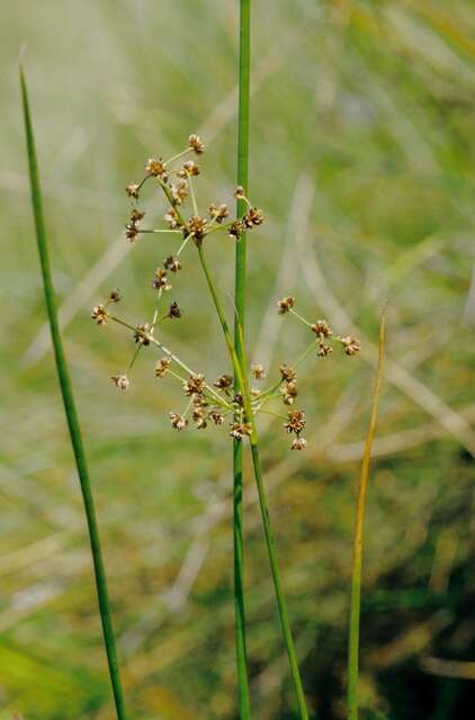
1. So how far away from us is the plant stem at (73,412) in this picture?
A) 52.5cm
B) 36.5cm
B
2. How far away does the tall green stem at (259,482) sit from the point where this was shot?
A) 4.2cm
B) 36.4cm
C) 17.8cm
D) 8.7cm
B
